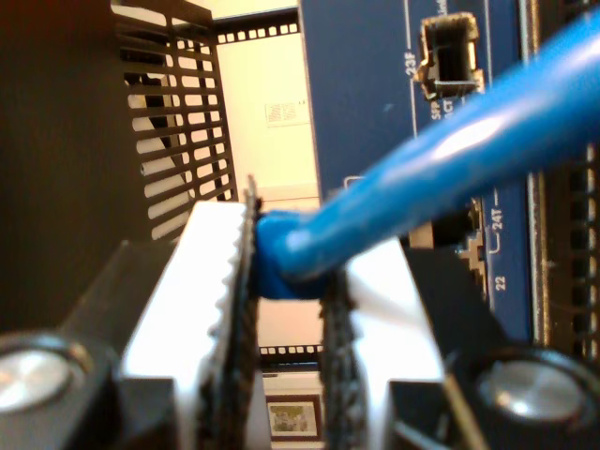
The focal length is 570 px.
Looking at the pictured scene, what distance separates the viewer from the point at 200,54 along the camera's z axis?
0.486 metres

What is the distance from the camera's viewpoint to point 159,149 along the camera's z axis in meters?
0.385

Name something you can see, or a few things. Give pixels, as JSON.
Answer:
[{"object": "bright blue cable", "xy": [449, 159]}]

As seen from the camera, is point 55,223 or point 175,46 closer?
point 55,223

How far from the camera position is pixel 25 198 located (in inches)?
10.17

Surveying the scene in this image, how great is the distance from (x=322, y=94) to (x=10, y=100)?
18.4cm

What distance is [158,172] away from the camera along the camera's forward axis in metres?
0.380

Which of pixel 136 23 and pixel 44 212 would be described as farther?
pixel 136 23

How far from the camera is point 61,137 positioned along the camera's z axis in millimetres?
285

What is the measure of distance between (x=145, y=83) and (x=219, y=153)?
0.131m

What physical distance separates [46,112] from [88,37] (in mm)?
61

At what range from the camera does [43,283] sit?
265mm

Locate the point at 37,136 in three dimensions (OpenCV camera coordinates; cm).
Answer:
(-12.6, -4.1, 26.9)

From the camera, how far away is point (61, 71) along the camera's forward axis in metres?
0.288

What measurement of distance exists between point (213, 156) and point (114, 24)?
6.28 inches

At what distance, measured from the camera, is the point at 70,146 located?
11.47 inches

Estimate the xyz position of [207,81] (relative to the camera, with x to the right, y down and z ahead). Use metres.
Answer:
(-0.086, -0.123, 0.496)
